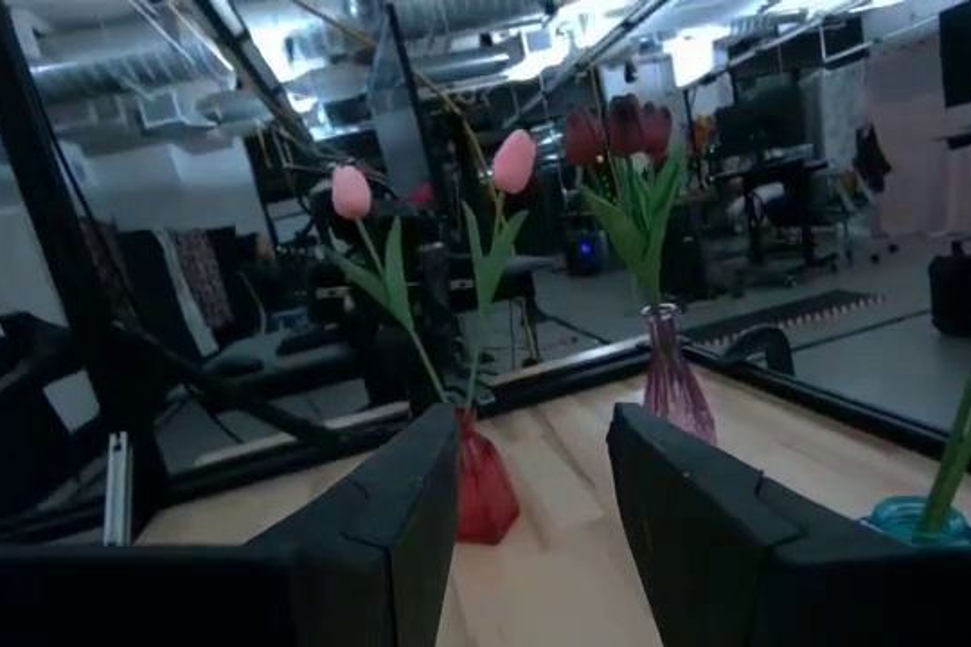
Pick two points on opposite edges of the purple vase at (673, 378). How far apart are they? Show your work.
True size ≈ 4.2 cm
Opposite edges: (646, 387), (690, 373)
Size in the image = √((690 − 646)² + (387 − 373)²) = 46 px
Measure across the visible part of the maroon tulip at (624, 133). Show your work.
True size ≈ 4.3 cm
Opposite edges: (620, 98), (627, 155)
Size in the image = √((627 − 620)² + (155 − 98)²) = 57 px
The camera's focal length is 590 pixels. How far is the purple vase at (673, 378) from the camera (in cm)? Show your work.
Distance from the camera = focal length × true size ÷ size in the image = 590 × 4.2 ÷ 46 = 53.9 cm
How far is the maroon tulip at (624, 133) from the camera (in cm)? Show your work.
Distance from the camera = focal length × true size ÷ size in the image = 590 × 4.3 ÷ 57 = 44.5 cm
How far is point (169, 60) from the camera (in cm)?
395.9
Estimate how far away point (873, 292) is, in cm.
362.5
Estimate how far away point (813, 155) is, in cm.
447.0
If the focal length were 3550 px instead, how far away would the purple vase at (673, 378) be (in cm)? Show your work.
Distance from the camera = focal length × true size ÷ size in the image = 3550 × 4.2 ÷ 46 = 324.1 cm
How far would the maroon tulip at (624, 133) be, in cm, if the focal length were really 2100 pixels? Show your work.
Distance from the camera = focal length × true size ÷ size in the image = 2100 × 4.3 ÷ 57 = 158.4 cm
